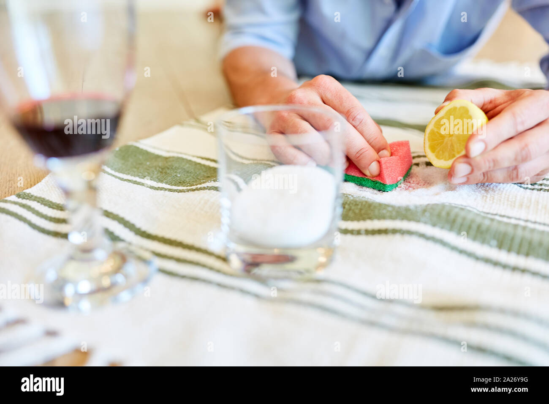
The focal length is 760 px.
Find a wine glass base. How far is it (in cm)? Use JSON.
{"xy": [93, 277], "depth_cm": 42.5}
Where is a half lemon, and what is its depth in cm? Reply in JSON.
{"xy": [452, 132], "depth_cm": 53.7}
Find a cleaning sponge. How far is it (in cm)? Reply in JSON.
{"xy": [386, 168], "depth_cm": 53.3}
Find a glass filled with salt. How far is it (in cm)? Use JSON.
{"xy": [280, 187], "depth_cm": 43.9}
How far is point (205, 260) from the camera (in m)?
0.452
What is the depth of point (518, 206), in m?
0.515
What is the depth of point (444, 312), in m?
0.416
